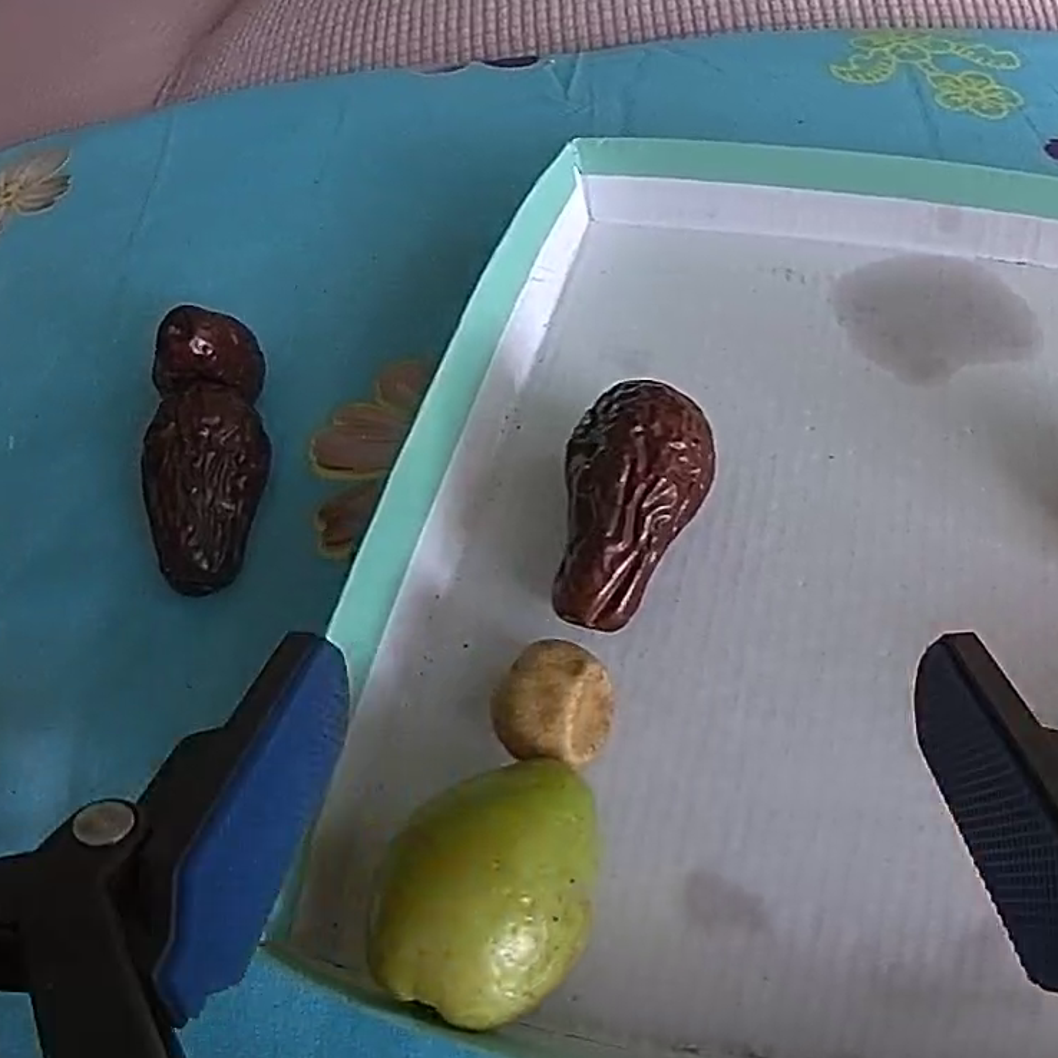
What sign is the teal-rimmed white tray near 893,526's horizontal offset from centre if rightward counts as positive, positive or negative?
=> positive
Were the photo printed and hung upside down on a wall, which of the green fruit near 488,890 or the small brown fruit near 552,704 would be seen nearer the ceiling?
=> the green fruit
